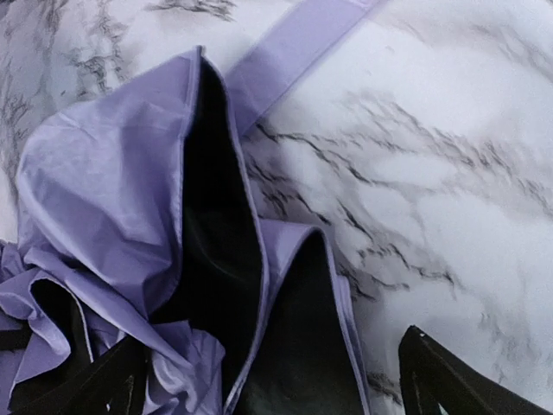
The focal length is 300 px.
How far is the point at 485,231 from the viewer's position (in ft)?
0.284

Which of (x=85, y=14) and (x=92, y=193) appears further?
(x=85, y=14)

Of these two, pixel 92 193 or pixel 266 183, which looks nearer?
pixel 92 193

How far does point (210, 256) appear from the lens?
0.113 meters

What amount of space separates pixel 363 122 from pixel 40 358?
196mm

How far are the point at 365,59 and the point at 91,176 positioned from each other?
11.2 centimetres

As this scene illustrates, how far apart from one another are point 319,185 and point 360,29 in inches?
2.71

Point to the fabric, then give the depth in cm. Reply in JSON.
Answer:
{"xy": [113, 191], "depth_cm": 9.1}

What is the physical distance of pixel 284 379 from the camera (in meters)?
0.107

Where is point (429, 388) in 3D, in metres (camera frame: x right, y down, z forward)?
(0.052, 0.060, 0.075)

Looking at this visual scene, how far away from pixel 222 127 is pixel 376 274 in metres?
0.080

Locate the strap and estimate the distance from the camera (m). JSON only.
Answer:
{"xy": [294, 52], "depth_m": 0.115}

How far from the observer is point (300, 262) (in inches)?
4.23

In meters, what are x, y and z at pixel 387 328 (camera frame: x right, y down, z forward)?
(0.043, 0.045, 0.097)

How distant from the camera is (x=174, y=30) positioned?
0.140 meters

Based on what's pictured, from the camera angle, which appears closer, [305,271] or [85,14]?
[305,271]

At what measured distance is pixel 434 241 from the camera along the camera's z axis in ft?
0.306

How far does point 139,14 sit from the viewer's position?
15.3cm

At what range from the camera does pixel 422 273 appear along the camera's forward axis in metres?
0.094
